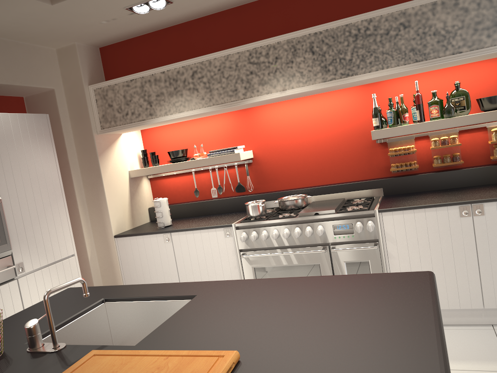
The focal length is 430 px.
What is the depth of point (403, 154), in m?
4.012
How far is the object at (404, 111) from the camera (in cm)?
393.0
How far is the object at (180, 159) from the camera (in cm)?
484.8
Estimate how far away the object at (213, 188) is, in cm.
490.7
